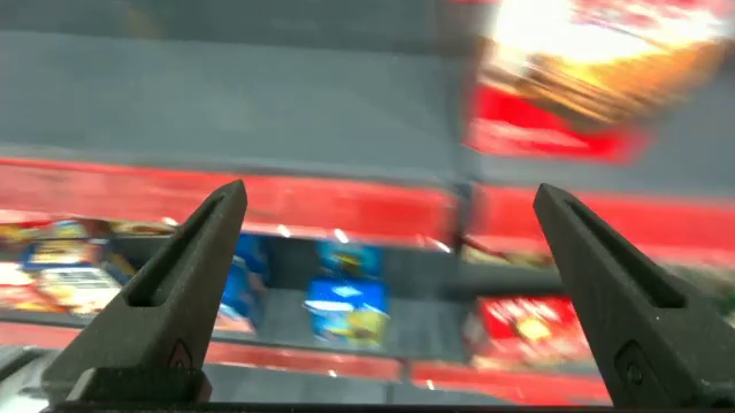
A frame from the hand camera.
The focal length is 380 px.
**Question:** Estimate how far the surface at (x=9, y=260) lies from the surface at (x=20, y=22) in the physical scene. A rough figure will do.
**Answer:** They're about 12in apart.

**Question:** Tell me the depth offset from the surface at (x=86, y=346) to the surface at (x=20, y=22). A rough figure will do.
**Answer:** Something like 10in.

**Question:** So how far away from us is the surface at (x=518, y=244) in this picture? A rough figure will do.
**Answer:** 9in.

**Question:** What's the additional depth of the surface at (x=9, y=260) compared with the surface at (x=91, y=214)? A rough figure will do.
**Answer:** About 9in further away.

